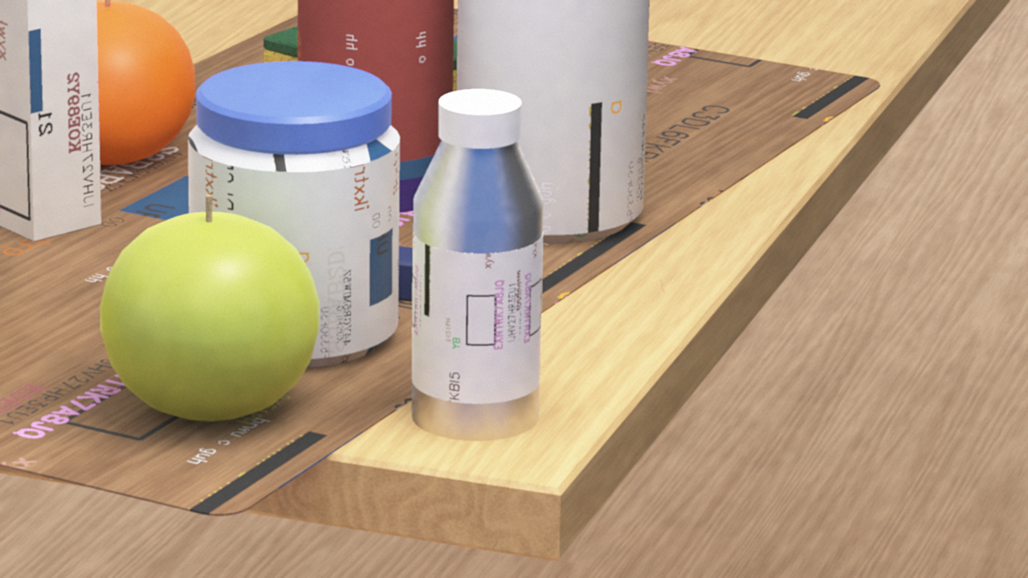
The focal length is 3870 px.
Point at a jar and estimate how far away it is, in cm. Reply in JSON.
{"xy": [310, 184], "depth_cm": 146.8}
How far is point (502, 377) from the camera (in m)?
1.430
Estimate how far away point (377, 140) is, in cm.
148.7
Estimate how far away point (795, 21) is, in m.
1.957
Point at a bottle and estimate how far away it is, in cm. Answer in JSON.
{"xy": [477, 275], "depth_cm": 141.4}
